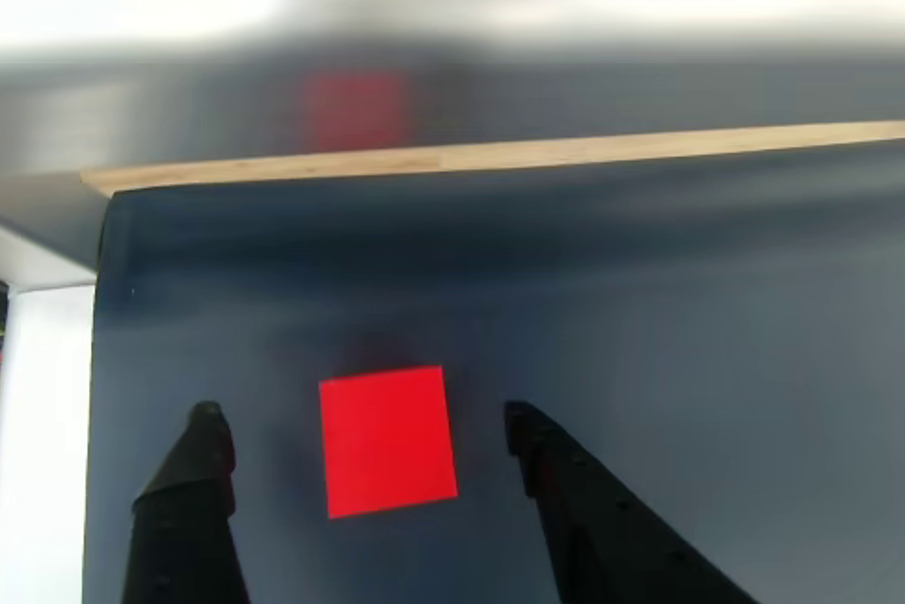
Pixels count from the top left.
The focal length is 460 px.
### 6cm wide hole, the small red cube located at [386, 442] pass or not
yes

